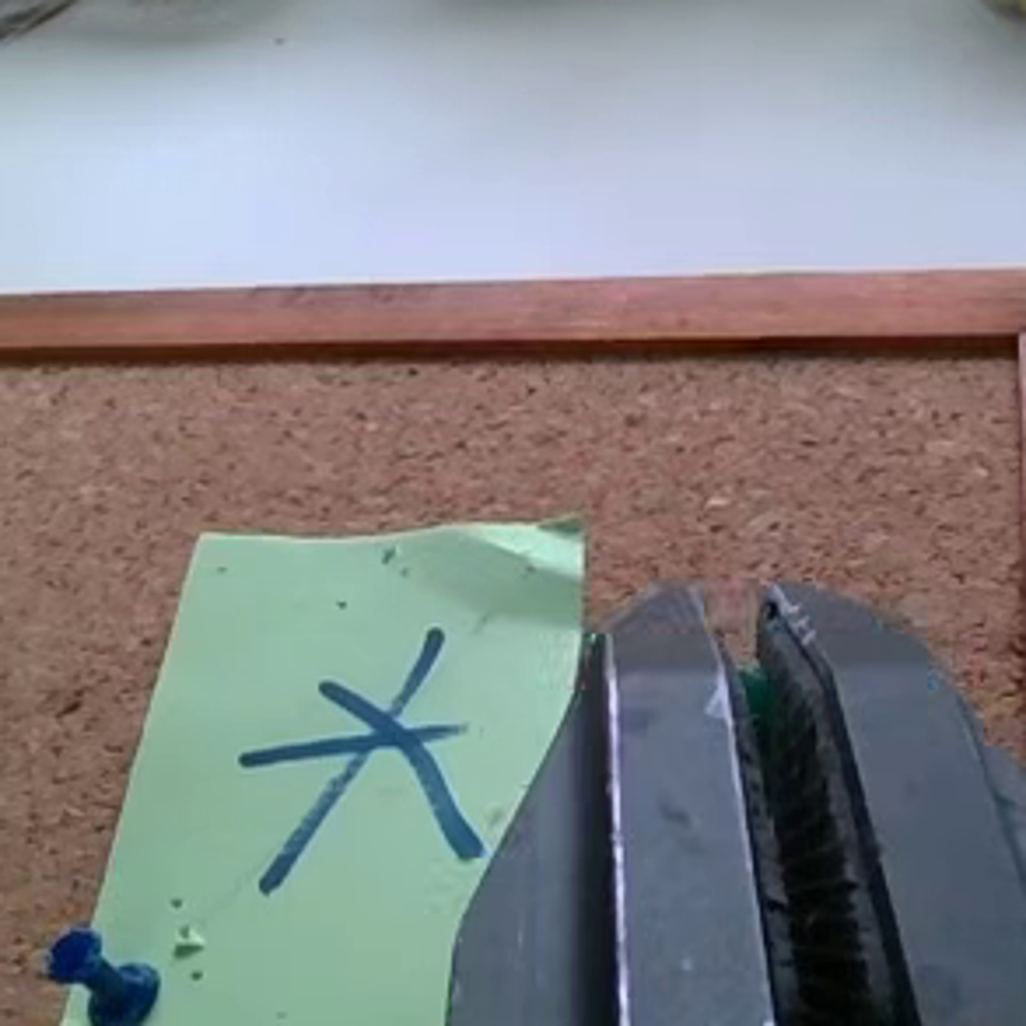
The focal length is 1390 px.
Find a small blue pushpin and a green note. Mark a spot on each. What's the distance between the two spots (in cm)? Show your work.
Small blue pushpin: pixel (103, 978), depth ≈ 14.1 cm
Green note: pixel (348, 793), depth ≈ 16.1 cm
Difference in the image plane ≈ 2.7 cm
Depth difference = 16.1 - 14.1 = 2.0 cm
Total distance = √(difference in the image plane² + depth difference²) = √(2.7² + 2.0²) = 3.4 cm
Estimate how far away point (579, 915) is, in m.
0.066
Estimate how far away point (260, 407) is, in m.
0.222
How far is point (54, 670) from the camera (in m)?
0.185
